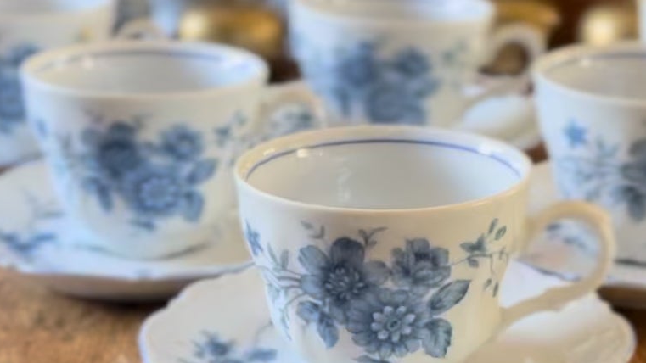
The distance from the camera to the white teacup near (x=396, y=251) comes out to 74.7 centimetres.
